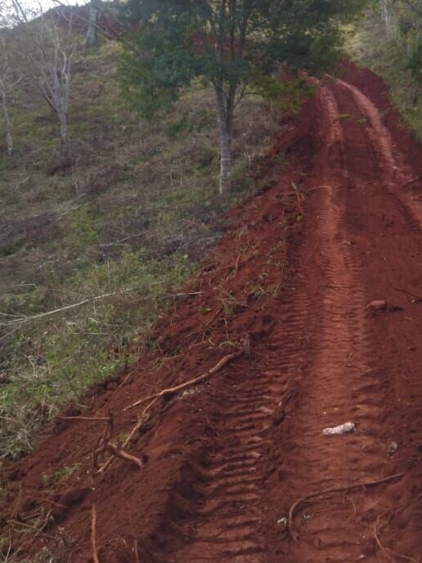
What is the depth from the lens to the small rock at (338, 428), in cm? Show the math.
Edges: (322, 435), (355, 425)
True size across the line of sight ≈ 24.1 cm
Size in the image = sqrt((355 - 322)^2 + (435 - 425)^2) = 34 px
Focal length ≈ 620 px
Depth = focal length * true size / size in the image = 620 * 24.1 / 34 = 439.5 cm
